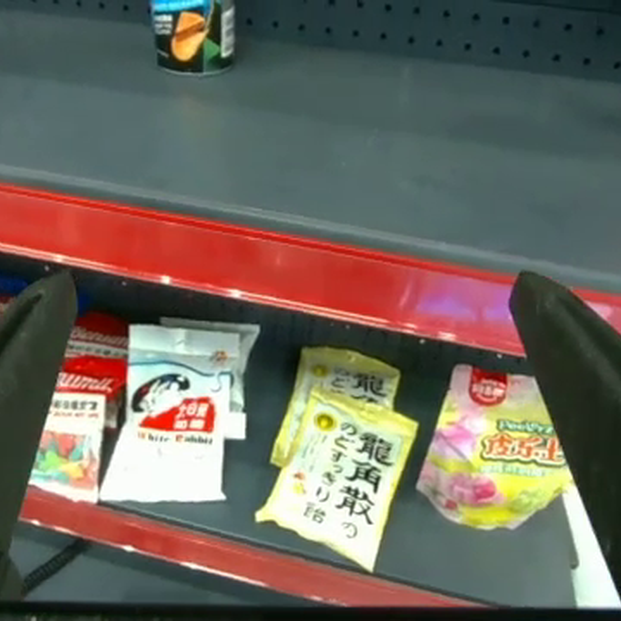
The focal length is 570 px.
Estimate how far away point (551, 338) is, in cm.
11.3
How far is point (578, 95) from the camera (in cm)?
46.1
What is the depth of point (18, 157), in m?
0.345
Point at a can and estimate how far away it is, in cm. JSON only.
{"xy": [188, 52], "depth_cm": 44.0}
